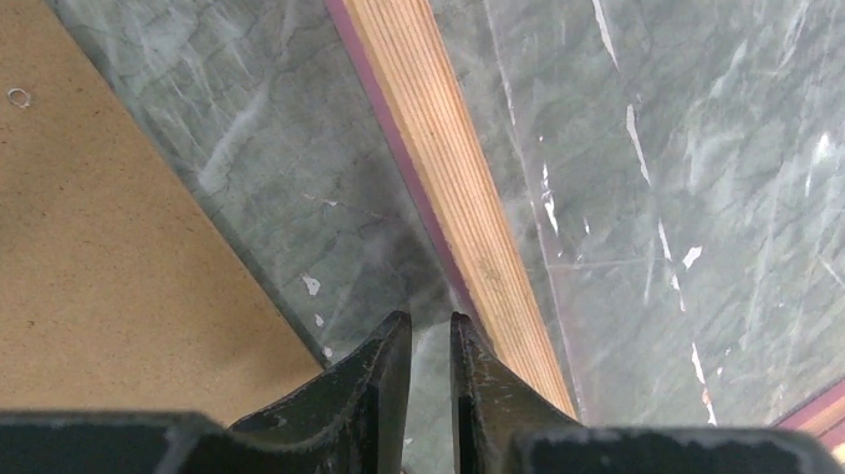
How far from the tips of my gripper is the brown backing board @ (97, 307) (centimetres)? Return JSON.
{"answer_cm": 7.9}

